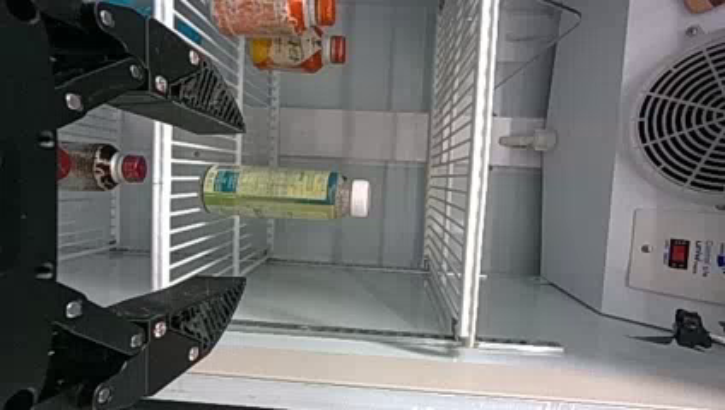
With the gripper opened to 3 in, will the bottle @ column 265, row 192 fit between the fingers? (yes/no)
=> Yes
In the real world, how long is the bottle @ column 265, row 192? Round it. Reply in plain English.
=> Along its longest axis, the bottle @ column 265, row 192 measures 7 in.
